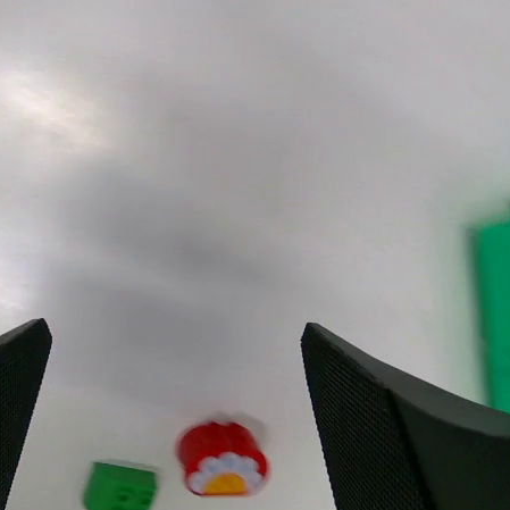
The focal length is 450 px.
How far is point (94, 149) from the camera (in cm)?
26.8
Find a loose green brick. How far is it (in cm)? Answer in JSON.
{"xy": [119, 492], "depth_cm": 30.7}
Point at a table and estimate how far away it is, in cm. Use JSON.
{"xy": [170, 170], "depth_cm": 28.1}
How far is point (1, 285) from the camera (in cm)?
27.6
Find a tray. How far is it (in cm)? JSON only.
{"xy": [500, 329], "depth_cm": 33.1}
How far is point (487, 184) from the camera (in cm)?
33.1
